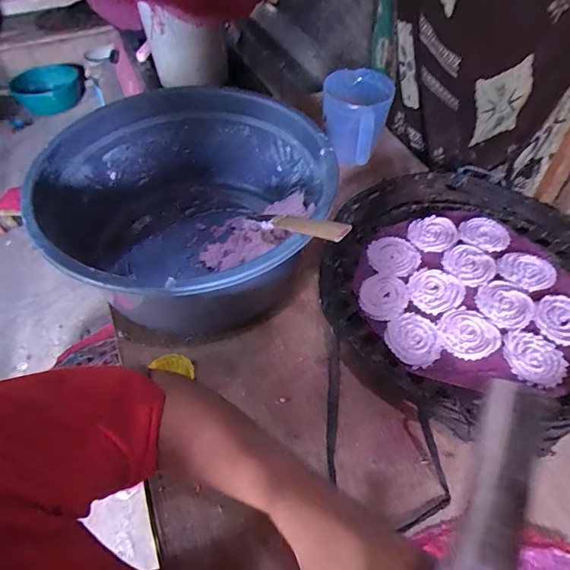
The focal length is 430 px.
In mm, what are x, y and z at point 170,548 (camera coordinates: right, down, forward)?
(-123, 283, 458)

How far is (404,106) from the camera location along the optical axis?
2.885ft

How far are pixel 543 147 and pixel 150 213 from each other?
0.646 metres

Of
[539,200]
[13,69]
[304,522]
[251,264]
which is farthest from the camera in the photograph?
[13,69]

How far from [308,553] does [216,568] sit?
0.898 ft

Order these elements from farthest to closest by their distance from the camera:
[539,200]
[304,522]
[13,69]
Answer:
[13,69] > [539,200] > [304,522]

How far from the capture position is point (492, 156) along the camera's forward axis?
2.366ft

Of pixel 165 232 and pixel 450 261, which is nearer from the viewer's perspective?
pixel 450 261

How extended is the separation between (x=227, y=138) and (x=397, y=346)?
458mm

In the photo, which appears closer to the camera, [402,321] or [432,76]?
[402,321]

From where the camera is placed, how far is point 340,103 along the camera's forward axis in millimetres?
757

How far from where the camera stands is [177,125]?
2.401 ft

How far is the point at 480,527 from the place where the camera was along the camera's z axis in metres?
0.187

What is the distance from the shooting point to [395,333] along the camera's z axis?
0.570m

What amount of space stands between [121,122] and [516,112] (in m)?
0.614

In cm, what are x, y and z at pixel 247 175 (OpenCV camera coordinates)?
(-7.0, -20.4, 79.7)

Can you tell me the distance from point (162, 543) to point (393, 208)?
60.1 cm

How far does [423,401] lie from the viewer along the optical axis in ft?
1.614

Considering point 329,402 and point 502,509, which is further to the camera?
point 329,402

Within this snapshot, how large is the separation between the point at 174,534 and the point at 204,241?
0.440m

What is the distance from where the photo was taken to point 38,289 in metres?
1.818

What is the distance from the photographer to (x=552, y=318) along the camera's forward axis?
57.8cm

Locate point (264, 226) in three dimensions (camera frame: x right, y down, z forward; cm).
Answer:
(-2.8, -7.8, 57.5)
